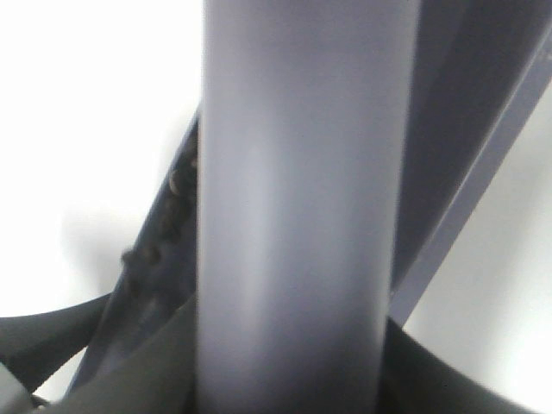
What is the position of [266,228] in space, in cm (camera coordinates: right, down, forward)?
(-0.1, 0.5, 6.2)

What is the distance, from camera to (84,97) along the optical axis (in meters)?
0.23

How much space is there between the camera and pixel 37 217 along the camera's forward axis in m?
0.27

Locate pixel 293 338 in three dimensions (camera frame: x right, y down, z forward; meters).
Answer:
(0.003, 0.022, 0.064)

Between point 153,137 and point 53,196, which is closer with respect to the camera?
point 153,137

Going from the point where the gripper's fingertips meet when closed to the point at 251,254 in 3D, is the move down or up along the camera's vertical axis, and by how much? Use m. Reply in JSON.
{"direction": "up", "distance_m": 0.022}

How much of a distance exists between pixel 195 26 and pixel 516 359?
0.18 metres

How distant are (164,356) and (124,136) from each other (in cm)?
16.6

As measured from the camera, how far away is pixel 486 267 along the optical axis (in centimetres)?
15.7

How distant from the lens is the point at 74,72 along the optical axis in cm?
22.5

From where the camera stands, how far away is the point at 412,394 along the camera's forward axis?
6.5cm

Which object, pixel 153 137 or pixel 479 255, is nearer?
pixel 479 255

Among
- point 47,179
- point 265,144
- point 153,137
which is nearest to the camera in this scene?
point 265,144

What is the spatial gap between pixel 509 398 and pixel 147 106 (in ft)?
0.65

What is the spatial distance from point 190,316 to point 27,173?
216 millimetres

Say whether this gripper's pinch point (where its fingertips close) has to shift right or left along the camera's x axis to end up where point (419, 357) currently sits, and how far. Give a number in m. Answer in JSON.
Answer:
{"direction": "right", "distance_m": 0.025}

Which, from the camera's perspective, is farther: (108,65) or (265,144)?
(108,65)

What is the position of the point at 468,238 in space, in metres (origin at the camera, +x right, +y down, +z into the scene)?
(0.069, 0.017, 0.157)

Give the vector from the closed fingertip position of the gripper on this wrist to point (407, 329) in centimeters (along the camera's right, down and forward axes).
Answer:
(5.3, 2.4, 5.5)

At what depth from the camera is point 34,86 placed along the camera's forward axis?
0.786 feet

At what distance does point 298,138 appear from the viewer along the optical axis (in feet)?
0.20

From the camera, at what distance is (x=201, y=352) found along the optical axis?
0.07 m

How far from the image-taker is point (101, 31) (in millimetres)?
211

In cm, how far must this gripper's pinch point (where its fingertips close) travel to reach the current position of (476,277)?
8.2

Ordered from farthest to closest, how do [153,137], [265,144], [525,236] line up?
1. [153,137]
2. [525,236]
3. [265,144]

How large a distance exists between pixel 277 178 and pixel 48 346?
6.82 inches

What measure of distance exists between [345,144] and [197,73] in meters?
0.15
